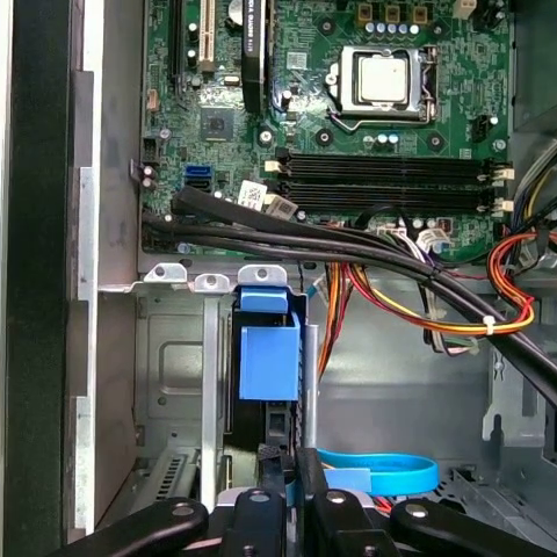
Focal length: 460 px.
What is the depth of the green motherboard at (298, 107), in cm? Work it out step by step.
Actual span ≈ 24.4 cm
Edges: (145, 107), (508, 107)
Apparent span = 508 - 145 = 363 px
Depth = focal length * actual span / apparent span = 460 * 24.4 / 363 = 30.9 cm
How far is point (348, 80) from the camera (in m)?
0.301
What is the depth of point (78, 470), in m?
0.152
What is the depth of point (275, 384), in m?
0.159
